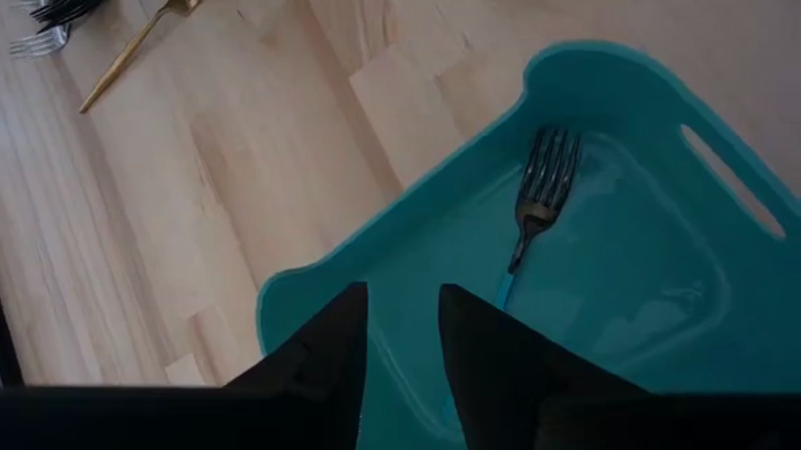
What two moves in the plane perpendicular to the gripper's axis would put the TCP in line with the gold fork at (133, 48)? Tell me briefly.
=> It's 21.9 cm to the left and 7.7 cm up.
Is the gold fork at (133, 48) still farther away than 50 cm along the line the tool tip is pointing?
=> No
